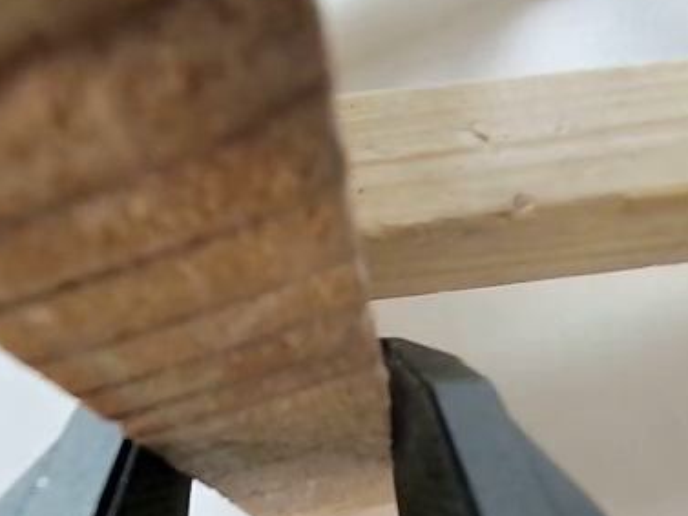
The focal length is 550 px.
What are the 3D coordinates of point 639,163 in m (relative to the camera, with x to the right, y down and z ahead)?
(0.048, -0.015, 0.097)

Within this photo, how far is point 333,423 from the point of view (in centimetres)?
7.2

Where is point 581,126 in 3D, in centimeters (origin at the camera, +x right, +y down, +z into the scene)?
(4.0, -2.2, 10.0)

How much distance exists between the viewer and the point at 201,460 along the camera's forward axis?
0.07 m

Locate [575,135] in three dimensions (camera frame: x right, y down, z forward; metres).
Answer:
(0.039, -0.020, 0.099)

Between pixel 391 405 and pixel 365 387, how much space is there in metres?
0.01

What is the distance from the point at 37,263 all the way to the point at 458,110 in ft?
0.26

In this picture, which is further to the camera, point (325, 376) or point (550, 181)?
point (550, 181)

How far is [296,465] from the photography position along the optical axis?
7.9 cm

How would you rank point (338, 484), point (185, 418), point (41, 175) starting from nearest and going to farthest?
point (41, 175) → point (185, 418) → point (338, 484)

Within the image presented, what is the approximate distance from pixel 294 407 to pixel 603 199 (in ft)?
0.20

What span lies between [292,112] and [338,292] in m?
0.02

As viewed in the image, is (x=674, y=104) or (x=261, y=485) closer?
(x=261, y=485)

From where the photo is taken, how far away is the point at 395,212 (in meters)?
0.09

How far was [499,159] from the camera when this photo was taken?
0.10 m

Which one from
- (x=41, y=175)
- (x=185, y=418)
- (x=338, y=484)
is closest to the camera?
(x=41, y=175)

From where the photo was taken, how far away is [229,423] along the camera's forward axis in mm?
65

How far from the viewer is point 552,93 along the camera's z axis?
10.5cm

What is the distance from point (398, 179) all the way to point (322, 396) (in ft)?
0.14

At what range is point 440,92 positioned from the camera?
0.11 metres

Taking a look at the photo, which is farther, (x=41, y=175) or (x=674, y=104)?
(x=674, y=104)

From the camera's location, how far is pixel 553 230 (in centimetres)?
9.5
